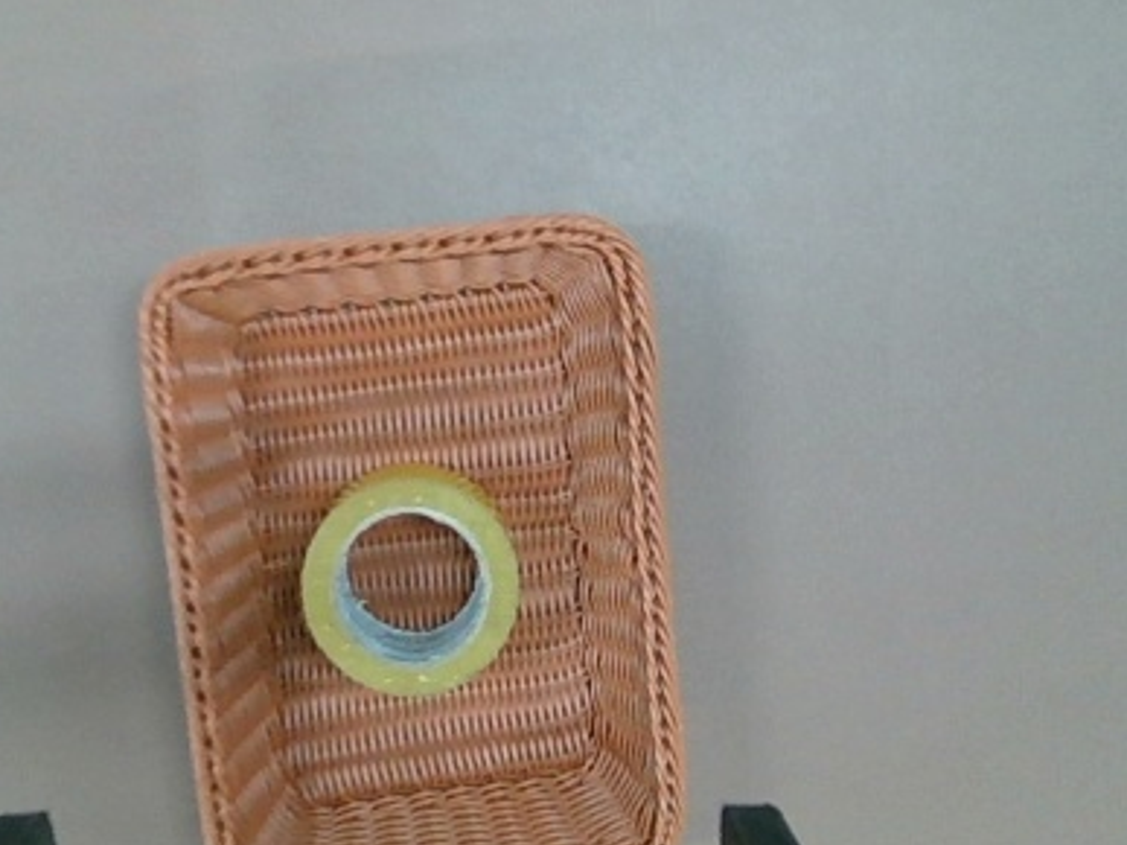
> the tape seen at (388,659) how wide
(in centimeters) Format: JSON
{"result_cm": 11.0}
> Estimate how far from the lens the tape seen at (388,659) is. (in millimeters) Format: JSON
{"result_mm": 574}
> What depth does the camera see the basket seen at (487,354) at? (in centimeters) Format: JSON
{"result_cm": 60.1}
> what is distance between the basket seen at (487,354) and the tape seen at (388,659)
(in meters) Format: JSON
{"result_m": 0.167}
